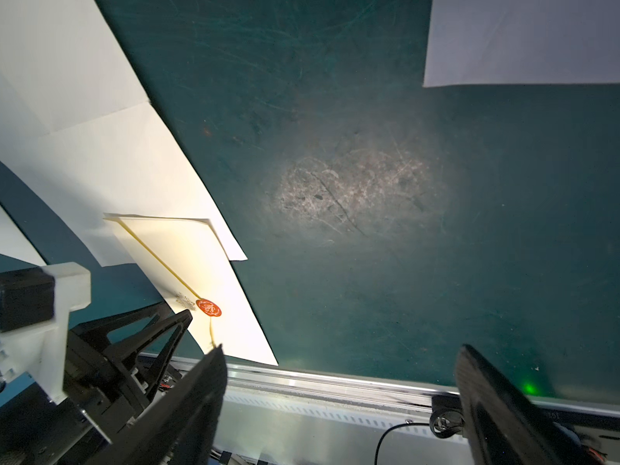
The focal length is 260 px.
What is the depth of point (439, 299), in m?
0.203
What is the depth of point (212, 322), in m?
0.312
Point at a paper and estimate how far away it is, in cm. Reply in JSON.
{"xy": [176, 250], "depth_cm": 24.5}
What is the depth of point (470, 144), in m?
0.134
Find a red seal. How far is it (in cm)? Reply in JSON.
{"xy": [207, 305], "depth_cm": 29.2}
